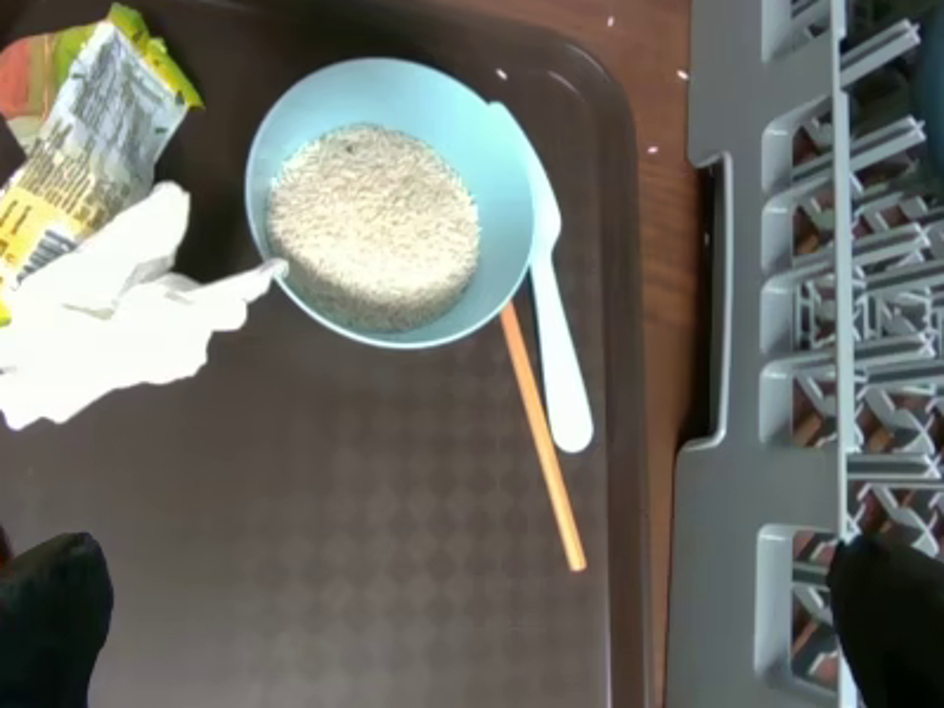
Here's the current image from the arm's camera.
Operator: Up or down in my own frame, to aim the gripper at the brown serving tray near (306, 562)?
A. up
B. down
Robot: B.
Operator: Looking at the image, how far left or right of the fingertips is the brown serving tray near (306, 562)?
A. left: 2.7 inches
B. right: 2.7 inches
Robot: A.
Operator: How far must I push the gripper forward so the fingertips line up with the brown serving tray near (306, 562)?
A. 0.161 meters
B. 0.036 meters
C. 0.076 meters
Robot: A.
